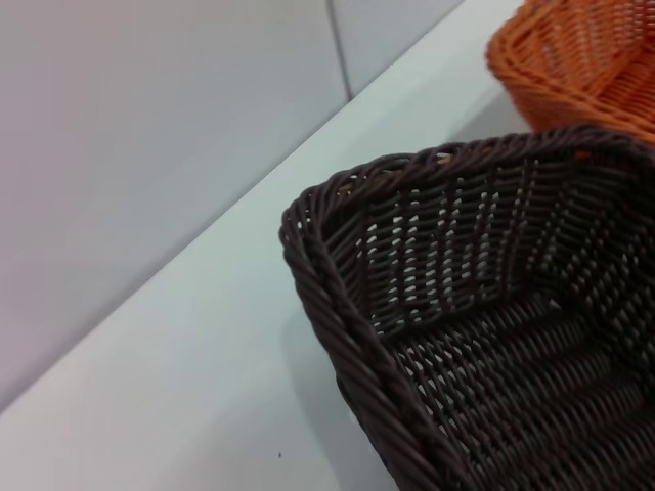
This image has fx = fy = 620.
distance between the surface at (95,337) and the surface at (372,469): 24 cm
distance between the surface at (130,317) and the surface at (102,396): 6 cm
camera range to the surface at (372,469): 38 cm
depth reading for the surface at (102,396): 46 cm
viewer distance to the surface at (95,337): 48 cm
